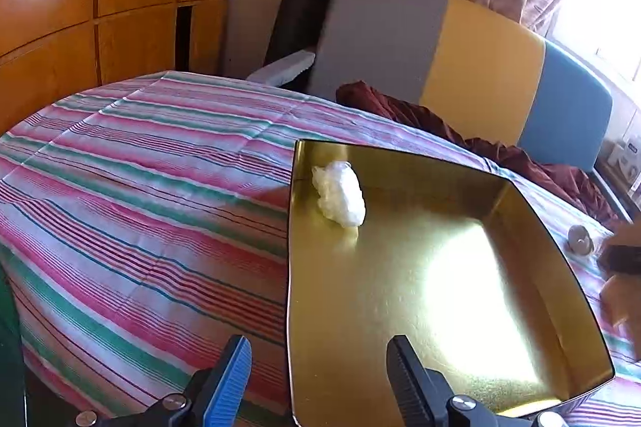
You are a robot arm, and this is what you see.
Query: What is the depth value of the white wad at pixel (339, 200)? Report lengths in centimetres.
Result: 27.7 cm.
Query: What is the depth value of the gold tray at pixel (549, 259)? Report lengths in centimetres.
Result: 26.4 cm.
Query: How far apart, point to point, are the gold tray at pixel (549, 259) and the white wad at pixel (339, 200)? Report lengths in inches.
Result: 9.1 in.
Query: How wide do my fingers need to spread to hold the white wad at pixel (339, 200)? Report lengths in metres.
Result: 0.042 m.
